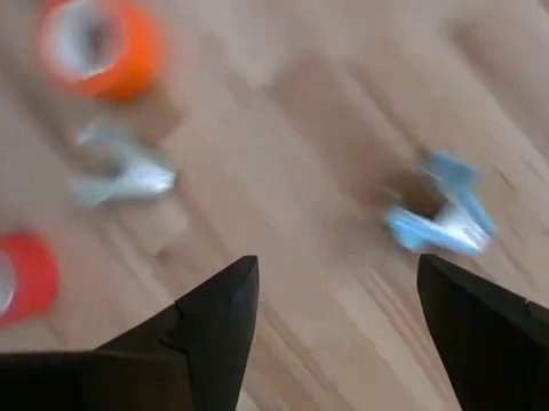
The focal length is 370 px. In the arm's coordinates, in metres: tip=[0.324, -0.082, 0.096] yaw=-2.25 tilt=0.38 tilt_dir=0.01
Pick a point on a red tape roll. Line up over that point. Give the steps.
Red tape roll: pixel (2, 270)
Spot straight below the gripper: (371, 224)
Error right in the picture ≈ -0.238 m
Error up in the picture ≈ -0.034 m
Picture right, in the arm's axes = (cos(yaw), sin(yaw)) = (cos(-2.25), sin(-2.25)) = (-0.628, -0.778)
Picture up, in the arm's axes = (-sin(yaw), cos(yaw)) = (0.778, -0.628)
Move = error right × picture right + error up × picture up = -0.238 × (-0.628, -0.778) + (-0.034) × (0.778, -0.628) = (0.123, 0.207) m
New position = tip + move = (0.324, -0.082) + (0.123, 0.207) = (0.447, 0.125) m
Length of the move = √(0.123² + 0.207²) = 0.241 m
Lined up before moving (within 0.02 m)? 0.241 ≥ 0.02, so no
